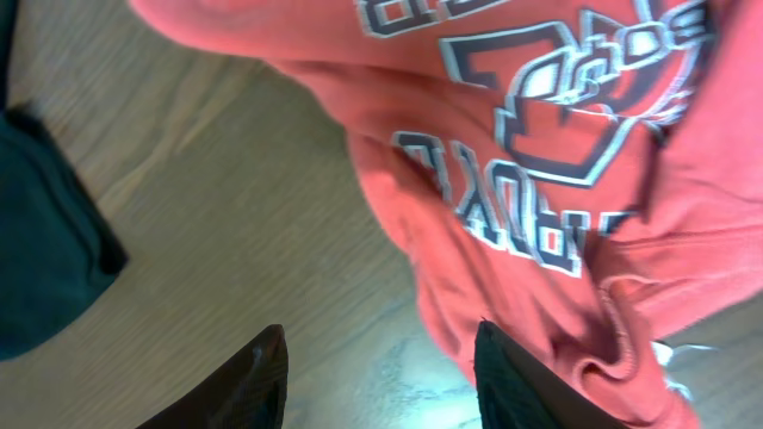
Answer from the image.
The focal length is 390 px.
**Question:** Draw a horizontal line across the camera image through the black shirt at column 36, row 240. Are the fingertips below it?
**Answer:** yes

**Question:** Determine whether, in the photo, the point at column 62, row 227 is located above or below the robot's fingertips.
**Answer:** above

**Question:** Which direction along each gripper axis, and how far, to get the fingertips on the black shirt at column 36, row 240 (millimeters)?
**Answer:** 255 left, then 65 down, then 176 forward

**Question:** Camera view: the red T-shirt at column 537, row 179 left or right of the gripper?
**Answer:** right

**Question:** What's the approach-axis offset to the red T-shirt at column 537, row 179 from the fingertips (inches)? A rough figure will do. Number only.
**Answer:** 4

